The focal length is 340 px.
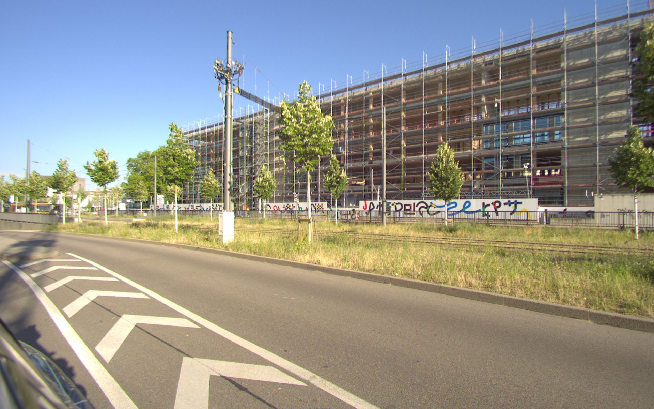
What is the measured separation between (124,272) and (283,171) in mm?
56449

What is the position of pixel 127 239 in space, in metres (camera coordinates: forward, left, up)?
(16.85, 9.61, -1.73)

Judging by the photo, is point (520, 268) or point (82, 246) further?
point (82, 246)

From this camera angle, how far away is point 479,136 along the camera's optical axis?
47.2 m

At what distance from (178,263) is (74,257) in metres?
4.61

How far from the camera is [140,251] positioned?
12662 millimetres

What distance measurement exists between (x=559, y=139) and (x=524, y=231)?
20069 mm

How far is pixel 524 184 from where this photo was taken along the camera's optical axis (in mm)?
39112

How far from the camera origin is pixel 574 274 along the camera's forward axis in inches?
277

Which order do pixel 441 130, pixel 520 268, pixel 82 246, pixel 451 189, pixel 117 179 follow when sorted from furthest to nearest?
1. pixel 441 130
2. pixel 117 179
3. pixel 451 189
4. pixel 82 246
5. pixel 520 268

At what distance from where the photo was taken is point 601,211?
3010 centimetres

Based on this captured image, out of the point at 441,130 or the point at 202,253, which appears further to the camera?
the point at 441,130

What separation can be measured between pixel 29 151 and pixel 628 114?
66.2 metres

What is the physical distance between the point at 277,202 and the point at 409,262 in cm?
5734

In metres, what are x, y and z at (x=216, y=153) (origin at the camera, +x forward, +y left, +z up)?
(74.89, 23.22, 10.72)

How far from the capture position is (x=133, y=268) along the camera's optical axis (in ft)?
28.9

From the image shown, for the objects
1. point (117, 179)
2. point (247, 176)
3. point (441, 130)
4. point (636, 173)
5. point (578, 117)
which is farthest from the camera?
point (247, 176)

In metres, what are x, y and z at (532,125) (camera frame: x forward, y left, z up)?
(38.69, -23.98, 8.56)

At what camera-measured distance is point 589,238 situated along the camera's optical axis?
54.3 feet

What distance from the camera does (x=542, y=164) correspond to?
44891 millimetres

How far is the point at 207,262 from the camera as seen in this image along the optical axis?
31.0 ft

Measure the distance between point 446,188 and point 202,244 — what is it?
17488 millimetres

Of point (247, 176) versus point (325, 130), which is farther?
point (247, 176)
